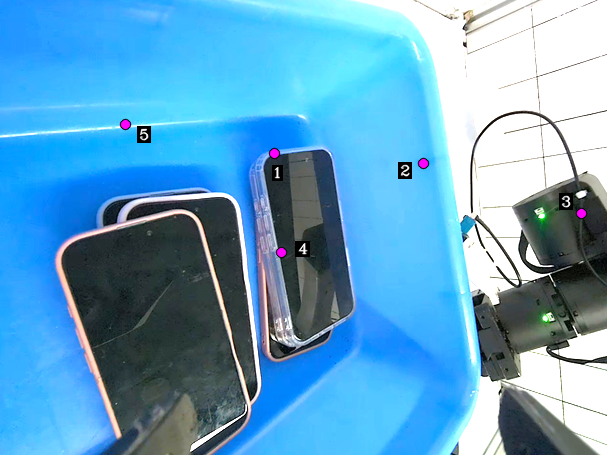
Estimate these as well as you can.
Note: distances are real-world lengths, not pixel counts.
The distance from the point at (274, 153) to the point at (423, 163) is 12 cm.
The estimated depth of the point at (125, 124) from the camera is 22 cm.
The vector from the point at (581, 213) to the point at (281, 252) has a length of 24 cm.
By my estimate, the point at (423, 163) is 25 cm from the camera.
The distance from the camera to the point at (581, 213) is 24 cm.
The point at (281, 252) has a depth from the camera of 26 cm.
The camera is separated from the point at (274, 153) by 26 cm.
